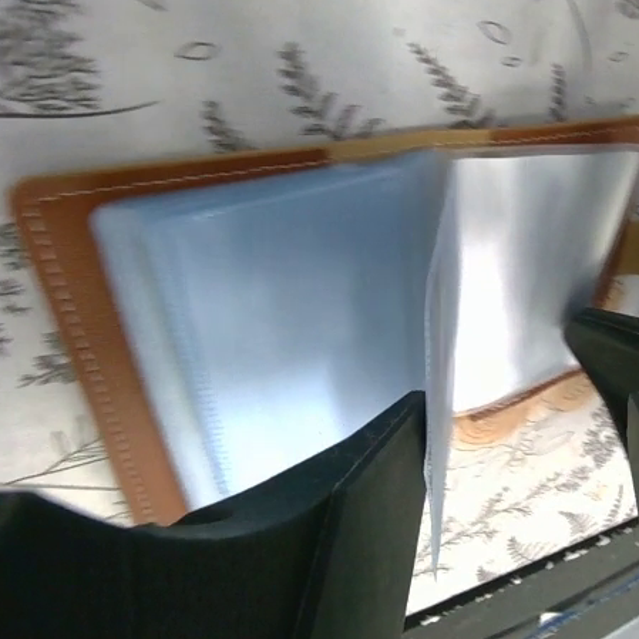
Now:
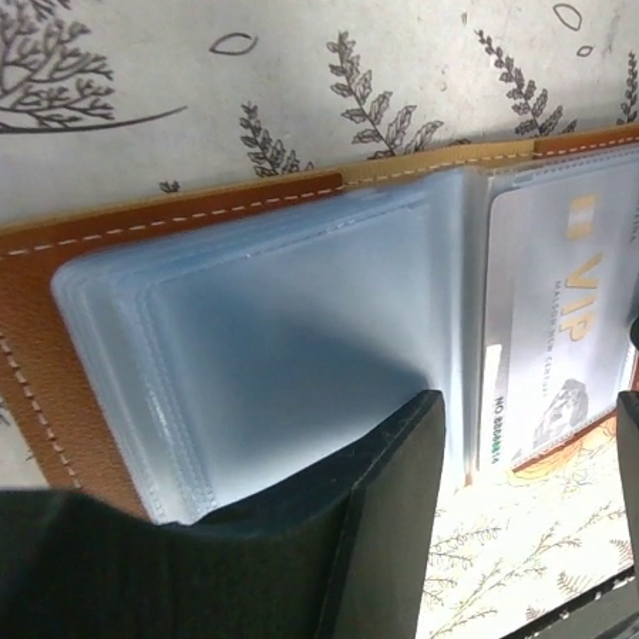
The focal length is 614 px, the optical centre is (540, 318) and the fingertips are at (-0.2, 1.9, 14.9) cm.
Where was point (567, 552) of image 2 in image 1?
[516, 519]
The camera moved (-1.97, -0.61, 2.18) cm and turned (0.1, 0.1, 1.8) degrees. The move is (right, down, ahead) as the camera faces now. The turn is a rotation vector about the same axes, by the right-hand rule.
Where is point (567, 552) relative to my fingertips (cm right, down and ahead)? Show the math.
Match in image 1: (516, 519)
Lens distortion: small
Corrected for the turn = (516, 519) rotated by (-0.1, -0.1, -1.8) degrees = (521, 521)
Parallax in x = 521 - 567 = -46 px
Pixels from centre = 521 - 540 = -19 px
Depth = (focal length * move right - pixels from centre * move ahead) / parallax = (614 * (-1.97) - (-19) * 2.18) / (-46) = (-1209.58 - (-41.42)) / (-46) = -1168.16 / (-46) = 25.4 cm
Right of the camera = (x - centre x) * depth / focal length = (567 - 540) * 25.4 / 614 = 1.1 cm
Down from the camera = (y - centre y) * depth / focal length = (552 - 318) * 25.4 / 614 = 9.7 cm
Offset = (right, down, depth) - fingertips = (1.1, 9.7, 25.4) - (-0.2, 1.9, 14.9) = (1.3, 7.8, 10.5) cm
Between the fingers? no
